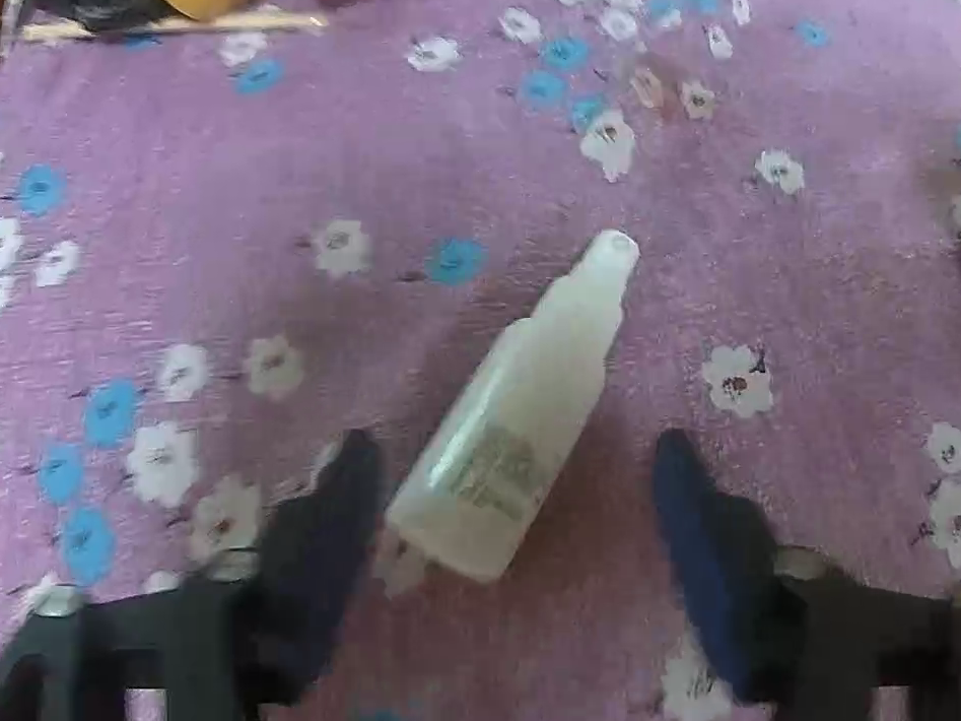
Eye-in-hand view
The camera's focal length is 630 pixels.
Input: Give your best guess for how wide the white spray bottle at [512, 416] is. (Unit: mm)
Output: Approximately 29mm.
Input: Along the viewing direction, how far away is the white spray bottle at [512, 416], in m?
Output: Approximately 0.136m.
